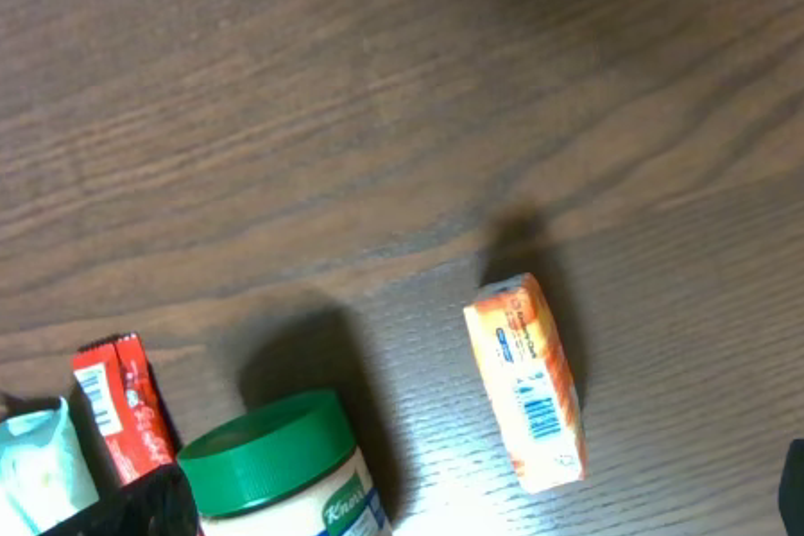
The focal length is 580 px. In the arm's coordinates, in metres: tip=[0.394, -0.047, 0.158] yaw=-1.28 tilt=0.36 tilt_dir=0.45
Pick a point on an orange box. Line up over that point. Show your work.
Orange box: at (516, 345)
Spot straight below the gripper: (493, 365)
Error right in the picture ~ 0.008 m
Error up in the picture ~ 0.008 m
Picture right, in the arm's axes = (cos(yaw), sin(yaw)) = (cos(-1.28), sin(-1.28)) = (0.287, -0.958)
Picture up, in the arm's axes = (-sin(yaw), cos(yaw)) = (0.958, 0.287)
Move = error right * picture right + error up * picture up = 0.008 * (0.287, -0.958) + 0.008 * (0.958, 0.287) = (0.010, -0.005) m
Goal = tip + move = (0.394, -0.047) + (0.010, -0.005) = (0.404, -0.052) m
Distance to move = sqrt(0.010**2 + (-0.005)**2) = 0.011 m
Lined up before the move (within 0.02 m)? 0.011 < 0.02, so yes
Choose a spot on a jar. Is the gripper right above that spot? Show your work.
Jar: at (292, 518)
Spot straight below the gripper: (493, 365)
Error right in the picture ~ -0.072 m
Error up in the picture ~ -0.055 m
Picture right, in the arm's axes = (cos(yaw), sin(yaw)) = (cos(-1.28), sin(-1.28)) = (0.287, -0.958)
Picture up, in the arm's axes = (-sin(yaw), cos(yaw)) = (0.958, 0.287)
Move = error right * picture right + error up * picture up = -0.072 * (0.287, -0.958) + (-0.055) * (0.958, 0.287) = (-0.073, 0.053) m
Goal = tip + move = (0.394, -0.047) + (-0.073, 0.053) = (0.321, 0.006) m
Distance to move = sqrt((-0.073)**2 + 0.053**2) = 0.090 m
Lined up (within 0.02 m)? 0.090 >= 0.02, so no
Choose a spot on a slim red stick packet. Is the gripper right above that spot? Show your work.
Slim red stick packet: at (110, 363)
Spot straight below the gripper: (493, 365)
Error right in the picture ~ -0.180 m
Error up in the picture ~ -0.011 m
Picture right, in the arm's axes = (cos(yaw), sin(yaw)) = (cos(-1.28), sin(-1.28)) = (0.287, -0.958)
Picture up, in the arm's axes = (-sin(yaw), cos(yaw)) = (0.958, 0.287)
Move = error right * picture right + error up * picture up = -0.180 * (0.287, -0.958) + (-0.011) * (0.958, 0.287) = (-0.062, 0.169) m
Goal = tip + move = (0.394, -0.047) + (-0.062, 0.169) = (0.332, 0.122) m
Distance to move = sqrt((-0.062)**2 + 0.169**2) = 0.180 m
Lined up (within 0.02 m)? 0.180 >= 0.02, so no
